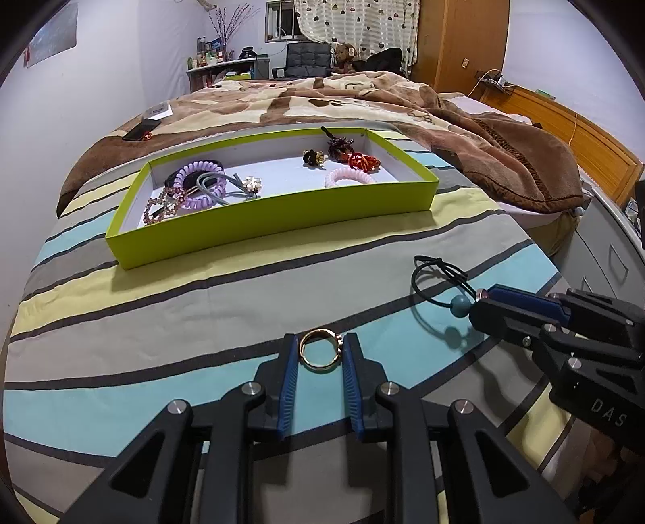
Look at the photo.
Question: Measured from the camera, is the spot at pixel (454, 361) farther than the spot at pixel (430, 419)?
Answer: yes

Question: The spot at pixel (498, 177) — depth? Measure in inches. A rough figure will do. Write numbers in words.
Answer: nineteen inches

Question: From the viewpoint of this shot, is the spot at pixel (242, 409) under 4 inches away?
Answer: yes

Question: Let me know the depth of the spot at pixel (352, 172). Measure in inches. A rough figure will do. Write numbers in words.
Answer: nine inches

Question: Is the spot at pixel (194, 418) less than 4.9 inches out from the lens?
Answer: yes

Question: For the log: distance between the spot at pixel (212, 415) and the spot at pixel (352, 172)? Measure in inches. A rough figure will do. Write numbers in words.
Answer: nine inches

Question: For this image, determine the depth of the spot at pixel (212, 415). Measure in inches. A rough figure will do. Write numbers in words.
Answer: three inches

